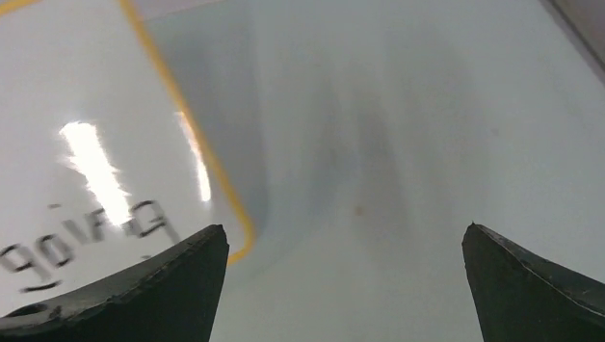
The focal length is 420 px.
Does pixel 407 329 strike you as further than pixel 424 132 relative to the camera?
No

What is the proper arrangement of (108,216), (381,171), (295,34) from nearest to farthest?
(108,216) → (381,171) → (295,34)

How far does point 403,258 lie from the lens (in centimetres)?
28.9

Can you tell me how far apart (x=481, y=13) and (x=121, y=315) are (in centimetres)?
44.6

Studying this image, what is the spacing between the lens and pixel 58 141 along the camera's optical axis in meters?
0.281

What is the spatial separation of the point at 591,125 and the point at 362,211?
197mm

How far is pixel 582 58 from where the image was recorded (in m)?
0.352

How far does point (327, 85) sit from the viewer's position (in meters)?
0.412

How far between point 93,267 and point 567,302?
297 mm

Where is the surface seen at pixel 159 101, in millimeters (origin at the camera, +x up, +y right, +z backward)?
(45, -92, -283)

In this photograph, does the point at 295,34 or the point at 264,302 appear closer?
the point at 264,302

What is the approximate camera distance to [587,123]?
0.312 m

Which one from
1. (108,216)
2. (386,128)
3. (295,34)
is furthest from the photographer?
(295,34)

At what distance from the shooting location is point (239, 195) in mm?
360

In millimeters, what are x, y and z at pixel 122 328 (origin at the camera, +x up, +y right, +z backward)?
(-30, -34, -82)

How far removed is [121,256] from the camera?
11.67 inches

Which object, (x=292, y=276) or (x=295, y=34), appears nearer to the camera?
(x=292, y=276)

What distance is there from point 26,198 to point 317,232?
0.194m

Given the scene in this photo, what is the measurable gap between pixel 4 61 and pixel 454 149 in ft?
1.026

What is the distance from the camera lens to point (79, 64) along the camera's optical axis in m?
0.274

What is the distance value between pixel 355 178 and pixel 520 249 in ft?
0.771

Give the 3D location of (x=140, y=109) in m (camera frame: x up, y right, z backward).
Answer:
(0.040, -0.104, -0.283)

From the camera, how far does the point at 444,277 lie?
0.273 metres
